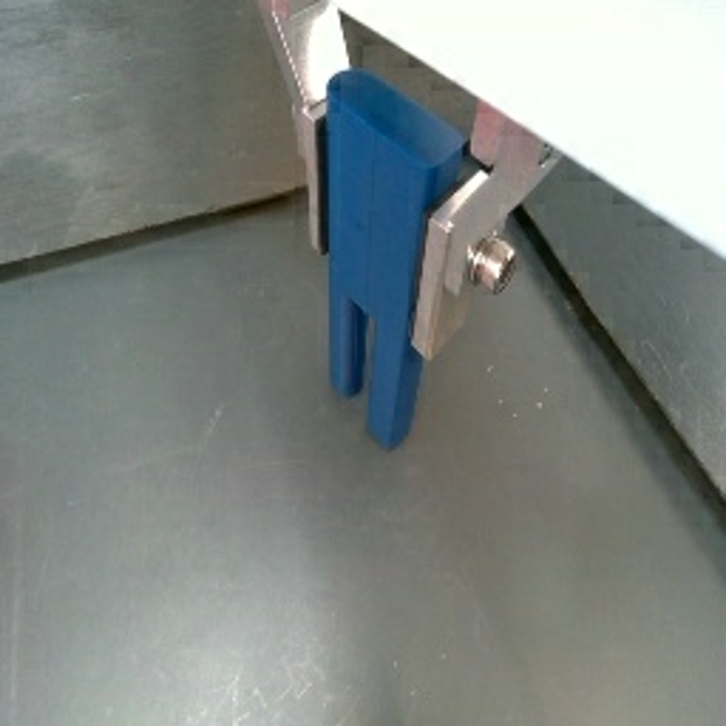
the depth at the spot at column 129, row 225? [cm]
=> The camera is 22.1 cm from the spot at column 129, row 225.
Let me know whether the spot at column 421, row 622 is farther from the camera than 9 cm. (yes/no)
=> yes
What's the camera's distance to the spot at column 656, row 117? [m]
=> Maybe 0.063 m.
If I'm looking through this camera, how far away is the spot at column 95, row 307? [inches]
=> Depth: 8.3 in.
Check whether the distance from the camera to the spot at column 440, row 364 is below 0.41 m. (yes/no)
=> yes
